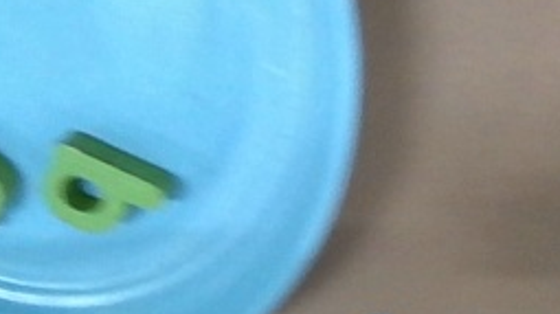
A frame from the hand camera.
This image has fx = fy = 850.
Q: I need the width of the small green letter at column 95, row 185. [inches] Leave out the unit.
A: 1.1
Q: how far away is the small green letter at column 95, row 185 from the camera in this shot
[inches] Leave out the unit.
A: 8.9
